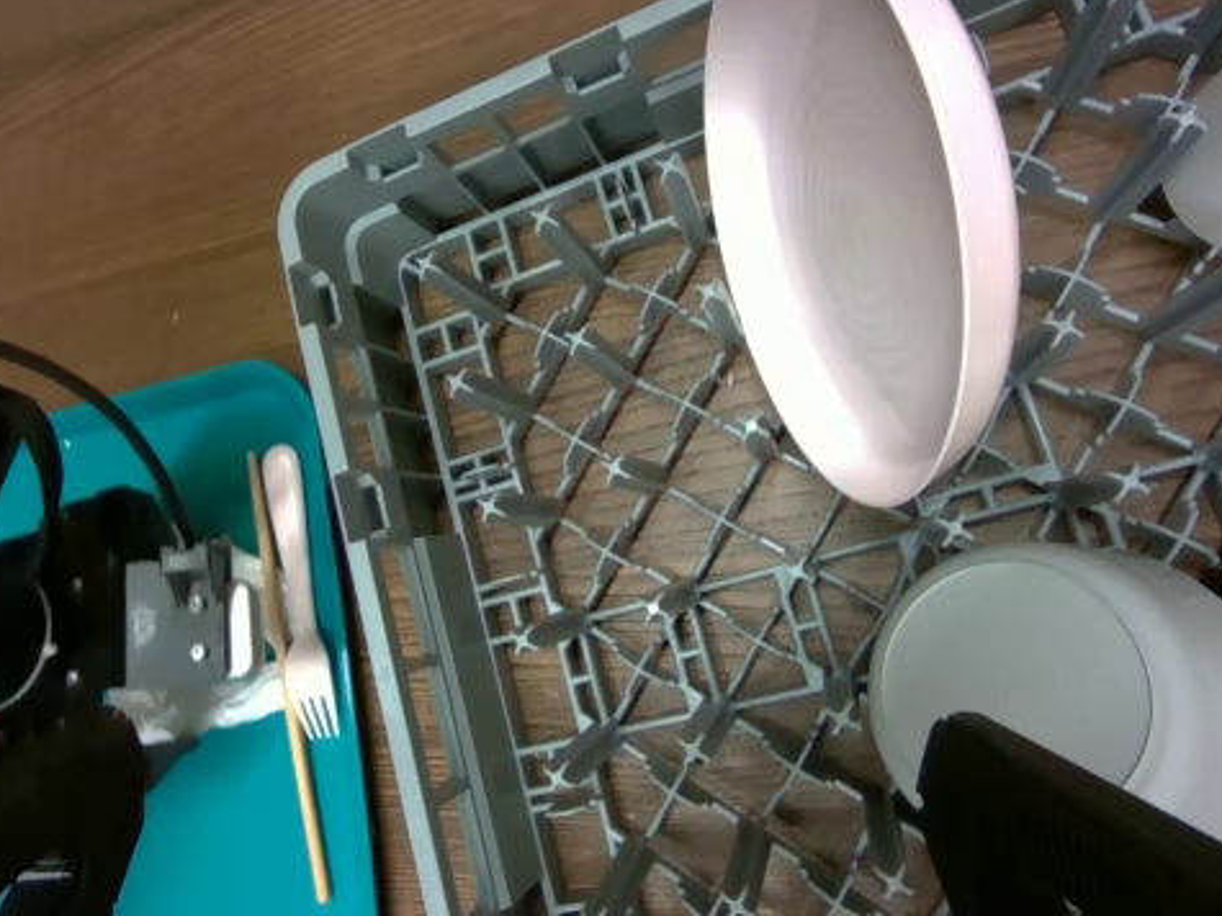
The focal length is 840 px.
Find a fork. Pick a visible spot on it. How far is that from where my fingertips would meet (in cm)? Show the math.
Where the fingertips would meet: at (528, 756), depth ≈ 9.5 cm
Fork: at (312, 693), depth ≈ 43.5 cm
Forward = object depth - fingertip depth = 43.5 - 9.5 = 34.0 cm
Right of the fingertips ≈ -11.4 cm
Down from the fingertips ≈ 9.3 cm
Distance = √(forward² + right² + down²) = √(34.0² + (-11.4)² + 9.3²) = 37.0 cm
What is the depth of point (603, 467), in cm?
40.3
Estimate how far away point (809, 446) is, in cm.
31.4
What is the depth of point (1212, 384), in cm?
32.1
